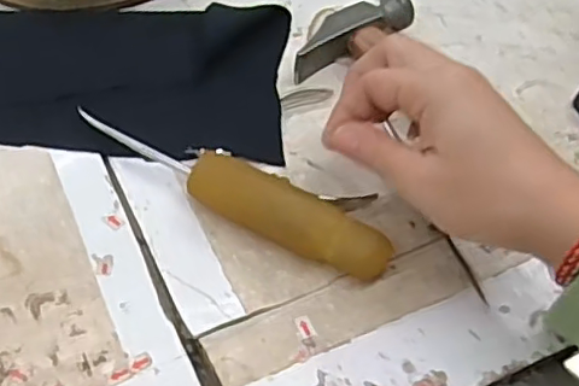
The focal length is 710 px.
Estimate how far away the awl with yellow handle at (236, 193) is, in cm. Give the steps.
Edge pixels: (78, 109), (390, 266)
Real size ~ 17.7 cm
Size in the image = sqrt((390 - 78)**2 + (266 - 109)**2) = 349 px
Depth = focal length * real size / size in the image = 710 * 17.7 / 349 = 36.0 cm
